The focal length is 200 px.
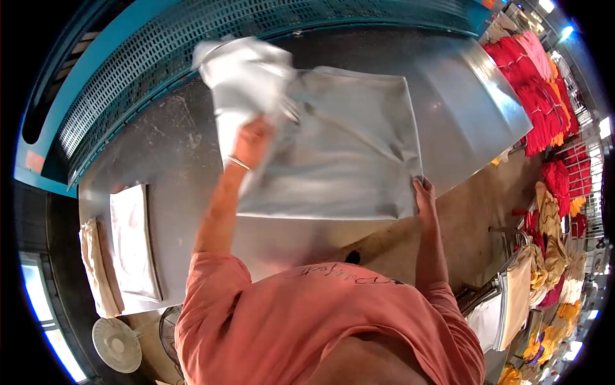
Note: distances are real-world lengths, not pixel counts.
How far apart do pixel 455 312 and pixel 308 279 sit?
25.8cm

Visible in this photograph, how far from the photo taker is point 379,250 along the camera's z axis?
52.13 inches

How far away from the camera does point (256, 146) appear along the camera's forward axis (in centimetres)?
34.3

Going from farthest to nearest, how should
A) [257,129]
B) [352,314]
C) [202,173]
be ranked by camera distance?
[202,173] > [257,129] > [352,314]

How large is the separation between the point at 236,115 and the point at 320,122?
0.247 m

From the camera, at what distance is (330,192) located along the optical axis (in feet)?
1.736

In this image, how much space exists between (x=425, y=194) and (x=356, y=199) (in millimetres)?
192

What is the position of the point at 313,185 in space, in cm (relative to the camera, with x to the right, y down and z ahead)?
(-0.6, -2.9, 53.2)

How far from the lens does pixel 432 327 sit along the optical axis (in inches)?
7.14

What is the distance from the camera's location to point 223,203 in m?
0.337

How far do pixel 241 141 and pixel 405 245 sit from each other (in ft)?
4.133

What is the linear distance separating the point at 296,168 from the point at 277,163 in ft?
0.190

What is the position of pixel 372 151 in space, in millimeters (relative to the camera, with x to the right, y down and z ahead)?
(164, -130, 551)

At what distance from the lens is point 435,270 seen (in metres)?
0.354

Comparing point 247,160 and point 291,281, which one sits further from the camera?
point 247,160

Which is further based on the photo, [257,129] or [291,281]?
[257,129]

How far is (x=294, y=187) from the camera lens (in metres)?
0.529

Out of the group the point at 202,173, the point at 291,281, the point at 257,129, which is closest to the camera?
the point at 291,281

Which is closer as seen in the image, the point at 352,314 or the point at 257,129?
the point at 352,314

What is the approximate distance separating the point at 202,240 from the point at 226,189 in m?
0.106

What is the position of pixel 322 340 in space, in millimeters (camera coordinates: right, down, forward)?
(7, 144, 159)

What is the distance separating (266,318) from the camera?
179 mm

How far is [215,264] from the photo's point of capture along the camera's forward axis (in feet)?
0.865
